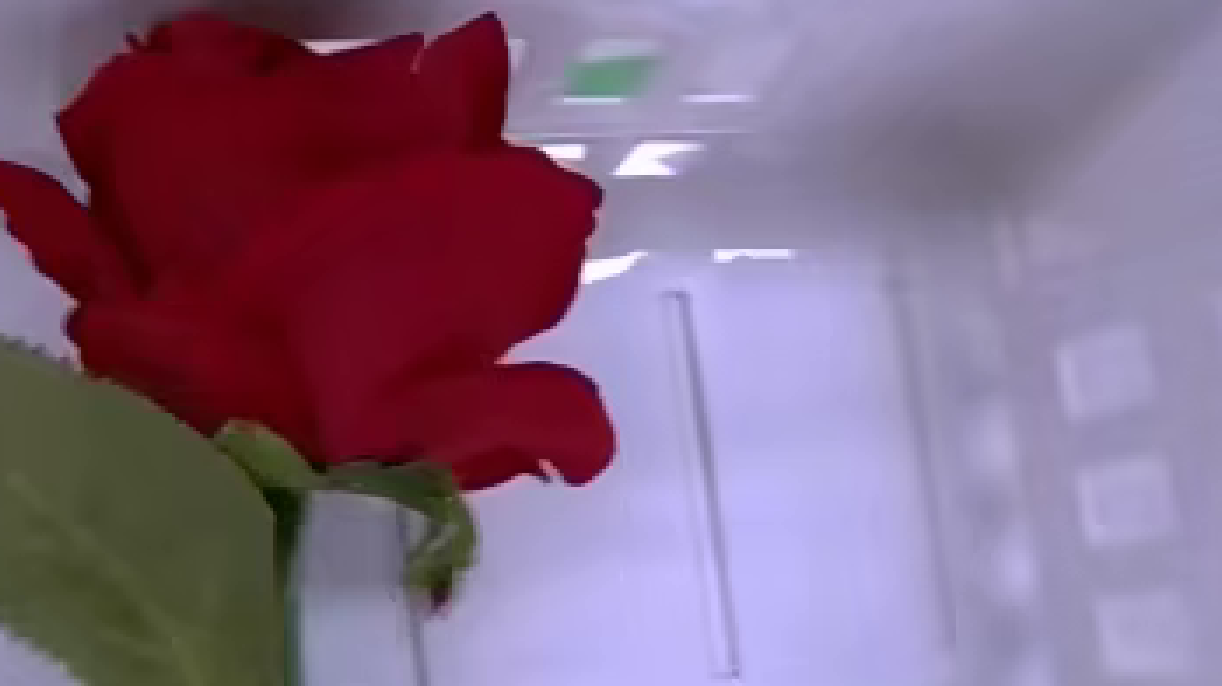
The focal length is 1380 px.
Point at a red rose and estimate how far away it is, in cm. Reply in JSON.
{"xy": [379, 250], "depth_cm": 19.6}
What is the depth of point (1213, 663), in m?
0.243
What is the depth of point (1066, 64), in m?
0.239
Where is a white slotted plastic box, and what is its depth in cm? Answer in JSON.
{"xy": [922, 677], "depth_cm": 26.8}
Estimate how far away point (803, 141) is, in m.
0.259
